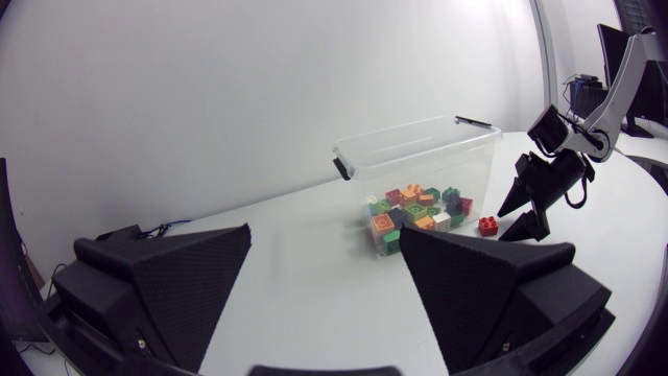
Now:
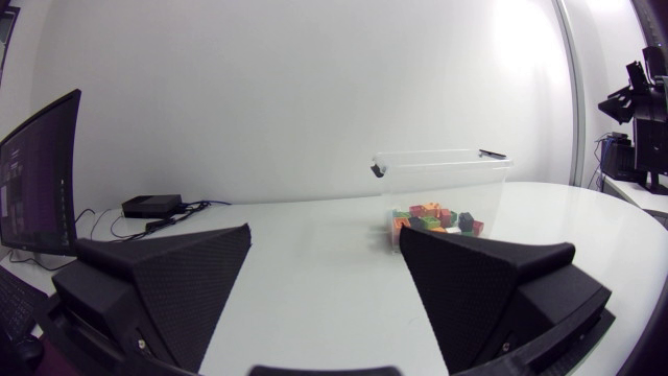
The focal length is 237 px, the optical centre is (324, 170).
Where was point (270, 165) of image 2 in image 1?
[221, 169]
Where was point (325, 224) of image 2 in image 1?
[294, 228]
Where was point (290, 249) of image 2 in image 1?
[263, 271]
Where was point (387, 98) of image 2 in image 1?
[338, 69]
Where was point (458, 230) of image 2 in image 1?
[447, 216]
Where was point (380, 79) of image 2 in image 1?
[326, 49]
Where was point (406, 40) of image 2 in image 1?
[351, 0]
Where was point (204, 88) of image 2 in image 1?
[132, 100]
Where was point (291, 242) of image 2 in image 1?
[263, 262]
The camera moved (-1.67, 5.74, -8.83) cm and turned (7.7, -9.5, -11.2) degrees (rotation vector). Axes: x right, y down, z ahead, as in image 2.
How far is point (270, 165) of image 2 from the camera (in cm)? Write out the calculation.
In image 1: (221, 169)
Lens distortion: too large to triangulate
Depth ≈ 79.6 cm
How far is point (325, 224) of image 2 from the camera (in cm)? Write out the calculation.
In image 1: (294, 228)
Lens distortion: small
Corrected for the turn = (294, 228) rotated by (-7.7, 9.5, 11.2) degrees = (319, 259)
Disparity in y = 259 - 224 = 35 px
Pixels from centre = 259 - 170 = 89 px
Depth = (focal length · move down - pixels from centre · move ahead) / disparity = (237 · 5.74 - 89 · (-8.83)) / 35 = (1360.38 - (-785.87)) / 35 = 2146.25 / 35 = 61.3 cm
